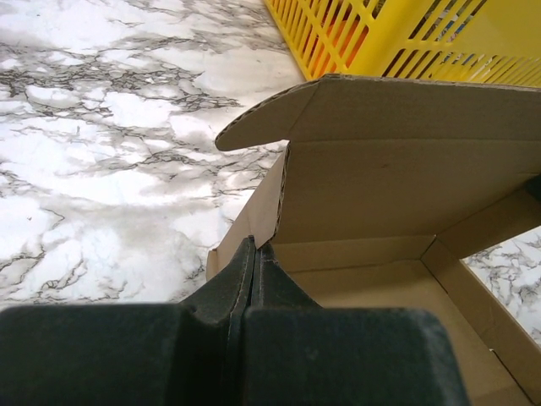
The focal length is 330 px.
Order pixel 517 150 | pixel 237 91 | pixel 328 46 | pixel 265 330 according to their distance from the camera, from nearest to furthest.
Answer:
1. pixel 265 330
2. pixel 517 150
3. pixel 328 46
4. pixel 237 91

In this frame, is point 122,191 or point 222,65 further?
point 222,65

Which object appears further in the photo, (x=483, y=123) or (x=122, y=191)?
(x=122, y=191)

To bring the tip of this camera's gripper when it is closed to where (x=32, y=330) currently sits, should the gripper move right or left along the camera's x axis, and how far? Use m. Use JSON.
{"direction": "left", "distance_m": 0.017}

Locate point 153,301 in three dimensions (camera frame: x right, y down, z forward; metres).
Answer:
(-0.079, 0.063, 0.219)

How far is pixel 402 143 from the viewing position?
140 millimetres

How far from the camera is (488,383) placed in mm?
226

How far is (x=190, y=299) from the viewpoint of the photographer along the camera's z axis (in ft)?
0.281

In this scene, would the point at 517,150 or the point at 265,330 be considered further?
the point at 517,150

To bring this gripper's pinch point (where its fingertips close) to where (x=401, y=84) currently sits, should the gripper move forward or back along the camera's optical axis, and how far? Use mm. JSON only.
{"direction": "back", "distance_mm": 44}

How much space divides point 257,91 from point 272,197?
0.249 meters

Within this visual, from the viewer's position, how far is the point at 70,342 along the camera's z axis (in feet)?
0.104

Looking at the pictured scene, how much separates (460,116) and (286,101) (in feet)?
0.241

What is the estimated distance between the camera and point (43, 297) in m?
0.201

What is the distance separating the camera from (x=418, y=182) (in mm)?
178

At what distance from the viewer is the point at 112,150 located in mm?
266

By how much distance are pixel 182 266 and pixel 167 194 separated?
6.0cm

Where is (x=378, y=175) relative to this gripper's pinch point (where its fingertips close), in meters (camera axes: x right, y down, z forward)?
(0.058, -0.034, 0.014)

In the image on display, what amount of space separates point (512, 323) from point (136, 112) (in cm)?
34.2

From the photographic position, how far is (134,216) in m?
0.244

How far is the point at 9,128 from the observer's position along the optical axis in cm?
25.0

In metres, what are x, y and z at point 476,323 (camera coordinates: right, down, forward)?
(0.156, 0.089, 0.250)

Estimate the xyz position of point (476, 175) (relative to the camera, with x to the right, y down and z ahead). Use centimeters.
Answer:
(11.3, -1.8, 18.3)

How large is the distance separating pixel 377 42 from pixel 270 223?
205 millimetres

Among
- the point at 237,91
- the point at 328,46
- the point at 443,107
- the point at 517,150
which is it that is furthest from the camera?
the point at 237,91

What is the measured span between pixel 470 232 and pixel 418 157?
13.2 cm

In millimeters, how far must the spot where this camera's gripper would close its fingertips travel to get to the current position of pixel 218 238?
112
